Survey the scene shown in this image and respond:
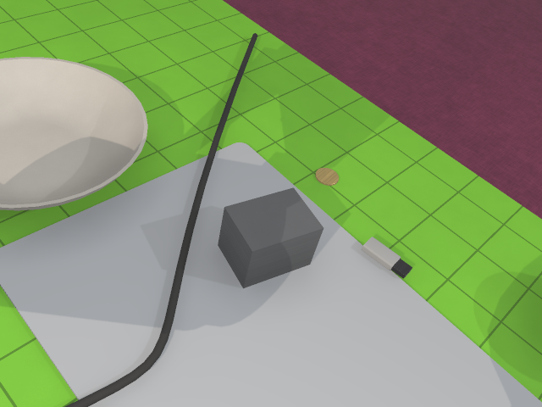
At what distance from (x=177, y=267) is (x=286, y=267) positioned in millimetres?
80

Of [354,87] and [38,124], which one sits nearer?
[38,124]

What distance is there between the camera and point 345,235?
0.46m

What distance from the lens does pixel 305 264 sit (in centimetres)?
42.3

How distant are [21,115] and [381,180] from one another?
0.33 m

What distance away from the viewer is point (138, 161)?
1.558ft

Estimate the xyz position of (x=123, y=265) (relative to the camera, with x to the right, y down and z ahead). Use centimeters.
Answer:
(-10.6, 4.5, 39.6)

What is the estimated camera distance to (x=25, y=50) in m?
0.56

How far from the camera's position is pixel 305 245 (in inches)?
15.80

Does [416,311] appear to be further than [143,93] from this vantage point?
No

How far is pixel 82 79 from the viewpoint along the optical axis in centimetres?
49.4

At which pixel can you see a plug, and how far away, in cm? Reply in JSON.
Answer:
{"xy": [386, 257], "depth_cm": 43.7}

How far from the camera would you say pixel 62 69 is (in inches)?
19.42

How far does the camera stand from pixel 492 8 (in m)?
2.43

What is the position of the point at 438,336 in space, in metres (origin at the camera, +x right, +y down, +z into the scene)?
(0.122, 0.097, 0.403)

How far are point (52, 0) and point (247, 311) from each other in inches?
17.88

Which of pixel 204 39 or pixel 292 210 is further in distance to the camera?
pixel 204 39

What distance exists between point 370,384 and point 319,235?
10.8 centimetres
